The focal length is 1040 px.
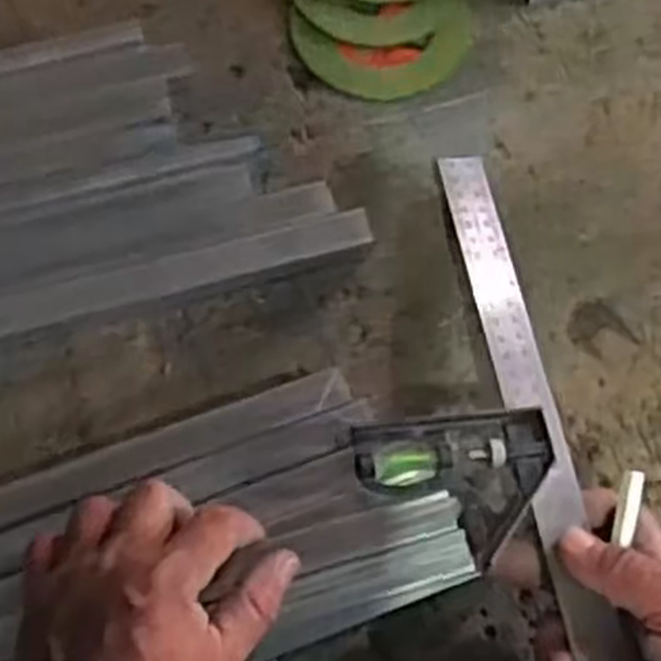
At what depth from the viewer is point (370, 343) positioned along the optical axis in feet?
1.83

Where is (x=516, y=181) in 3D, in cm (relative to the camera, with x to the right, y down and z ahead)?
(10.5, -8.4, 58.7)

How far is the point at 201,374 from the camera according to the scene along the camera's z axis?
558mm

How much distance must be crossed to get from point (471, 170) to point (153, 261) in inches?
7.04

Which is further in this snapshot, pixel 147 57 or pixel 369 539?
pixel 147 57

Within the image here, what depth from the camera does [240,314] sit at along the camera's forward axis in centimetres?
56.5

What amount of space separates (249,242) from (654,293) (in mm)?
221

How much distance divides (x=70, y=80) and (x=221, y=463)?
8.86 inches

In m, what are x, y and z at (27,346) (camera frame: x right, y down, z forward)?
(-0.160, 0.008, 0.559)

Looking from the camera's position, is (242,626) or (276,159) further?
(276,159)

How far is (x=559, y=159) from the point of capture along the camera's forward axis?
58.8 centimetres

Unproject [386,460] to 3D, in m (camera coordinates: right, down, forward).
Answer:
(0.026, 0.061, 0.484)

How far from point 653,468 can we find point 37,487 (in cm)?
31.2

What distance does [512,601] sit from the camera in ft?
1.70

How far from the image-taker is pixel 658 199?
1.895 feet

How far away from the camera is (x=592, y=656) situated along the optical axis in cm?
44.6

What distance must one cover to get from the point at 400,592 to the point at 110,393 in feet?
0.60

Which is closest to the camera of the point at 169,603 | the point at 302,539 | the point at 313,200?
the point at 169,603

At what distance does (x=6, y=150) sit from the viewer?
1.867 feet

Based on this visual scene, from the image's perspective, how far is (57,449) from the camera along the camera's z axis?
545mm

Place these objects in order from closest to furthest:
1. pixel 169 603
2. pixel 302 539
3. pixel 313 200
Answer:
1. pixel 169 603
2. pixel 302 539
3. pixel 313 200

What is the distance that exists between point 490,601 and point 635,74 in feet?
1.02

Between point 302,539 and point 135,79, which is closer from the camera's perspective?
point 302,539
